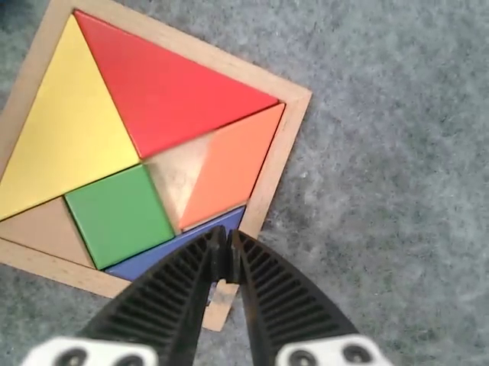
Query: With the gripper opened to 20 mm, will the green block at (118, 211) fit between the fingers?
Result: No.
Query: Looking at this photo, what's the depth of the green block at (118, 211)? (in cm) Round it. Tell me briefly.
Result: The green block at (118, 211) sits 15 cm from the camera.
